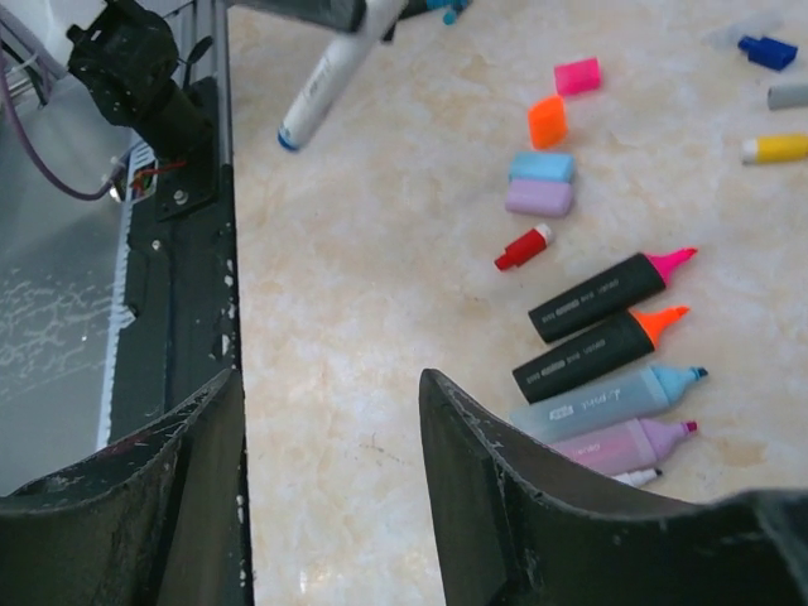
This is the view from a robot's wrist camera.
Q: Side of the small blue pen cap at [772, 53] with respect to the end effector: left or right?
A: Looks like right.
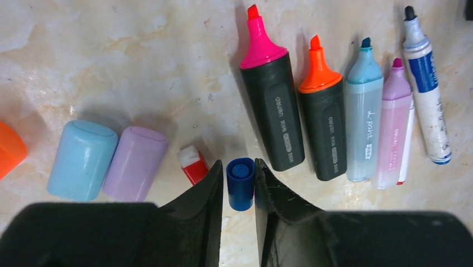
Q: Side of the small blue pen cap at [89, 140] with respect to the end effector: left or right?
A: Looks like left.
